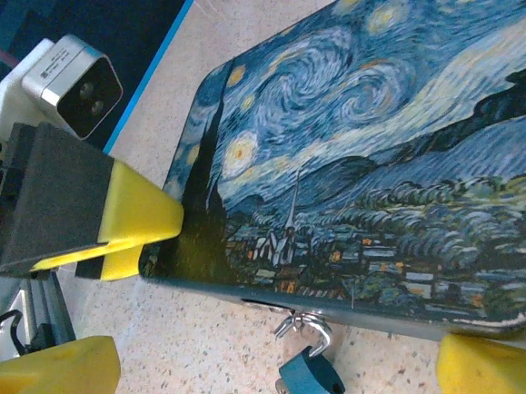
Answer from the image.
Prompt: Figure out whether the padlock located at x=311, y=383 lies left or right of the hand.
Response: Right, judging by the image.

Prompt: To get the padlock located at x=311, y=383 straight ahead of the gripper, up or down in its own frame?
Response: It's down in the gripper's frame.

